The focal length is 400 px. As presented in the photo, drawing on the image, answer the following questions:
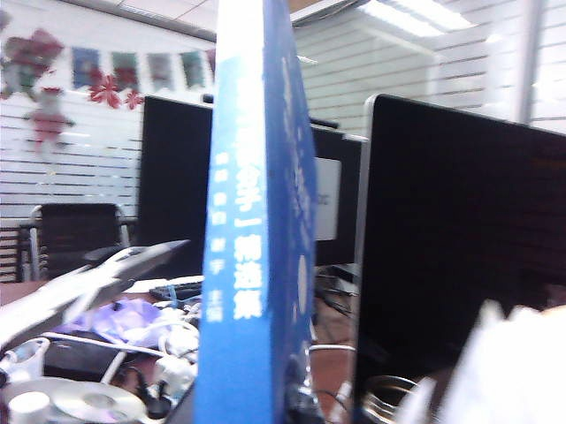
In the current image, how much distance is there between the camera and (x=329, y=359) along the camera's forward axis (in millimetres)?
910

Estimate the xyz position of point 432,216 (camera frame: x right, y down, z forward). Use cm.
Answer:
(20.3, 0.9, 57.0)

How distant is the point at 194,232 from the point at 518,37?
1305mm

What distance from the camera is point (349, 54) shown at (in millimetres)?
2059

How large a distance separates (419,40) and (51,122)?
1889 mm

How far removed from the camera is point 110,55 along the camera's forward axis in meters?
2.309

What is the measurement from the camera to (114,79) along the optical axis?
7.655 ft

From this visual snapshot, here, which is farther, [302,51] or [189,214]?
[302,51]

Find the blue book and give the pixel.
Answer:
(252, 222)

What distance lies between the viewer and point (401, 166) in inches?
20.91

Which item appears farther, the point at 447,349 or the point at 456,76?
the point at 456,76

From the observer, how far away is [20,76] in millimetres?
2055

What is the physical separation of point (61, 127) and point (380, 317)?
2.212 m

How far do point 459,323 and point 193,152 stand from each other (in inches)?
25.70

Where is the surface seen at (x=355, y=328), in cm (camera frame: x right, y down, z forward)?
(8.6, 14.9, 51.0)

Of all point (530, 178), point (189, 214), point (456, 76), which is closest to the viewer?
point (530, 178)

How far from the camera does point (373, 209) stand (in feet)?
1.669

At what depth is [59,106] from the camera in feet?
7.121
